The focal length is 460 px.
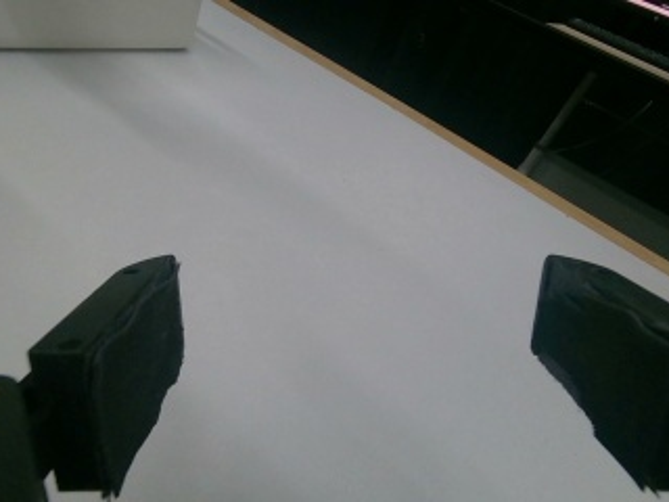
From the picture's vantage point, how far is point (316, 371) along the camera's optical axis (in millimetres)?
190

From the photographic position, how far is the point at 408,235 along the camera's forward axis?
298 millimetres

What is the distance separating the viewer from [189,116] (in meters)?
0.316

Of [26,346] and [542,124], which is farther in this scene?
[542,124]

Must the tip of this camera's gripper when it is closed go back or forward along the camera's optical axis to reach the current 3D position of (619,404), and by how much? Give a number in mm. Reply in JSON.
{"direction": "back", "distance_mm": 40}

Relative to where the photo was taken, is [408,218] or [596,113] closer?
[408,218]

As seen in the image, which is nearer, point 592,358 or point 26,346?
point 592,358

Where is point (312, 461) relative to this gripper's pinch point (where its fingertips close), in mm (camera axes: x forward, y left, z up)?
(48, 12, -68)

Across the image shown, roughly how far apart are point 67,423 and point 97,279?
0.454 feet

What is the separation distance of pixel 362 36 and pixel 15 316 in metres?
1.559

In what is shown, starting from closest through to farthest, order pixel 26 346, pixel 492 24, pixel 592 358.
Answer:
pixel 592 358 → pixel 26 346 → pixel 492 24

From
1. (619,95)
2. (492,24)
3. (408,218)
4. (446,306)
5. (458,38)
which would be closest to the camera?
(446,306)

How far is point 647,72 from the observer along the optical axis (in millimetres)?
959

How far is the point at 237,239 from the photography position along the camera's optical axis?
23.6 cm

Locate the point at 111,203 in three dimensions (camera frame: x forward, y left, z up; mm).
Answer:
(221, 111, 23)

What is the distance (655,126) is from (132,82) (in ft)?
5.754

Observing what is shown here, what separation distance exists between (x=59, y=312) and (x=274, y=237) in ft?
0.367

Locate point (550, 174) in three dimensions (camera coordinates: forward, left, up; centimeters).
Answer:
(167.7, -78.4, 27.7)

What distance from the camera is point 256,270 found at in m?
0.223

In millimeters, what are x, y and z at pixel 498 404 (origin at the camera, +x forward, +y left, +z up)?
(212, -76, -71)

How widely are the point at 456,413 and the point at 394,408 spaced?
0.031 m

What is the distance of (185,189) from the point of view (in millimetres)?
252

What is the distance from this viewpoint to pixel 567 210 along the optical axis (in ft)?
1.580

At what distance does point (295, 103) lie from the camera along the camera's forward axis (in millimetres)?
400

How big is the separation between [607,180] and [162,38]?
5.672 feet

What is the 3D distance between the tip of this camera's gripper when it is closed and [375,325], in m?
0.116

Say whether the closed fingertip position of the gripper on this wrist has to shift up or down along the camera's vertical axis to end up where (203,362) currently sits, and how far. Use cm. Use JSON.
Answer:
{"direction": "down", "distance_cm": 3.7}
